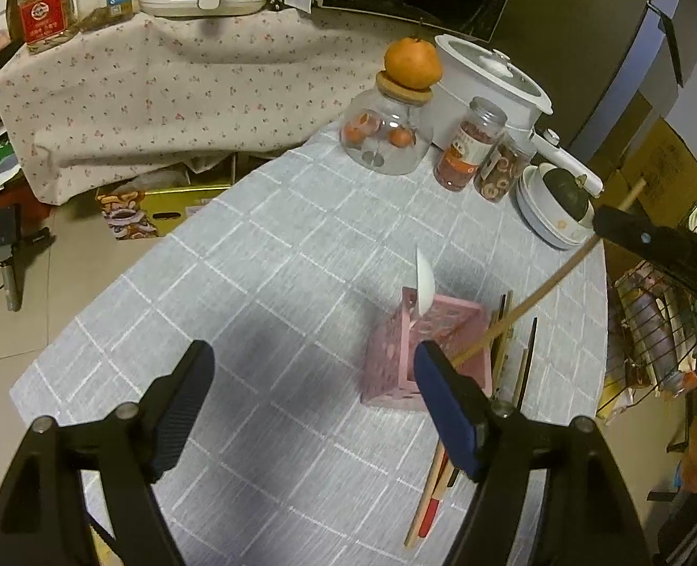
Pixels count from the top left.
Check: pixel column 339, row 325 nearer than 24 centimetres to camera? No.
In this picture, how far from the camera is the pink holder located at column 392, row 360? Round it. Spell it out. Twenty-three centimetres.
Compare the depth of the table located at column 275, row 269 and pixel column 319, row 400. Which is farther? The table located at column 275, row 269.
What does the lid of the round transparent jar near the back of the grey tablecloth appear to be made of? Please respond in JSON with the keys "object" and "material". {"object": "jar lid", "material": "wood or cork"}
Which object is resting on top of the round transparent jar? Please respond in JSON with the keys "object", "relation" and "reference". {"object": "orange fruit", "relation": "on", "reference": "lid of the round transparent jar"}
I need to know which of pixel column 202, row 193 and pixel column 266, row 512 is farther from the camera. Pixel column 202, row 193.
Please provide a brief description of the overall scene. The photo shows a table with a grey, white-lined tablecloth, viewed from above with black gripper fingers in the foreground. A pink basket stands on the table with several chopsticks lying around it, while jars, bowls and a white lidded pot are gathered towards the back. Behind the table, another surface is draped with a floral cloth.
